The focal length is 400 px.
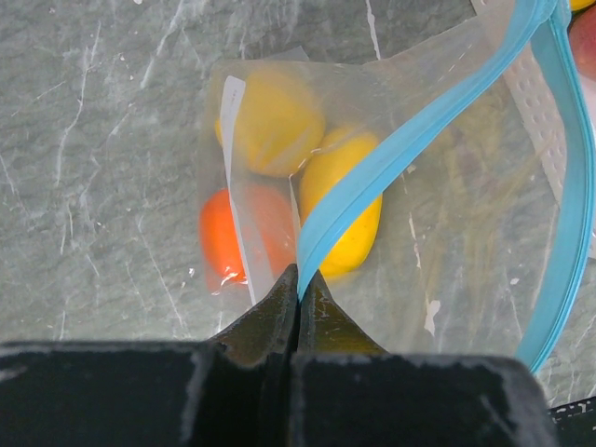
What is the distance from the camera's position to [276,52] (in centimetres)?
32.7

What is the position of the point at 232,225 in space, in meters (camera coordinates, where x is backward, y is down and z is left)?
(-0.289, 0.002, 0.046)

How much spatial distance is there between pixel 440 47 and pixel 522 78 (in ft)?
0.23

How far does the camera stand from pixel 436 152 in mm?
340

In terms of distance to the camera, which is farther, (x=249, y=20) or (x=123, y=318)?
(x=123, y=318)

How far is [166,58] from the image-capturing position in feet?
1.07

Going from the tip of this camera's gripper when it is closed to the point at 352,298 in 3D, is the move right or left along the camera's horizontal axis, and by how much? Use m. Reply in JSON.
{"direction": "right", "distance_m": 0.045}

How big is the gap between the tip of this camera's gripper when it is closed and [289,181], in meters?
0.17

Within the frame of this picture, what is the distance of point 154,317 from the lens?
347 mm

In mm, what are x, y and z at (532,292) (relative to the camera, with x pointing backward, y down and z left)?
(-356, 64, -217)

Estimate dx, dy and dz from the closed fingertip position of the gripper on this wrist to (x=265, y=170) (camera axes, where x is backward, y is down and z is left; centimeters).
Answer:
(-15.8, -5.8, 2.7)

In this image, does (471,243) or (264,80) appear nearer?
(264,80)

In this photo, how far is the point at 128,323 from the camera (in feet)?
1.14

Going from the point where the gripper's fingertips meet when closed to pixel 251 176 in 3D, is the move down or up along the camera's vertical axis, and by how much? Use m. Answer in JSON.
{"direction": "up", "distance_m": 0.054}

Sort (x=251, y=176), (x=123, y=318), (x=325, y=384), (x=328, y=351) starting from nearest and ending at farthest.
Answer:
1. (x=325, y=384)
2. (x=328, y=351)
3. (x=251, y=176)
4. (x=123, y=318)

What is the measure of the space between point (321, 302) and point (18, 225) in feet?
1.07

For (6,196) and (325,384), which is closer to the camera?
(325,384)

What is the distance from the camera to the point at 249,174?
0.30 metres

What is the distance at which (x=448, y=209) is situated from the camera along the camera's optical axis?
13.61 inches

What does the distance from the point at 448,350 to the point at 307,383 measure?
0.37 m

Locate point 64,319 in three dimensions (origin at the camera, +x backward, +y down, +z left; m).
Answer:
(-0.345, 0.080, 0.194)

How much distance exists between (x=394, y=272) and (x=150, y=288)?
209mm

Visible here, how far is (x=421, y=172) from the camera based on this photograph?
342mm

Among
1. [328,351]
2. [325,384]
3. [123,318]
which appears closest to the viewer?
[325,384]

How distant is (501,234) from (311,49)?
0.754ft

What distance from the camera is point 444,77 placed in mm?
333

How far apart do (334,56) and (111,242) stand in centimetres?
23.9
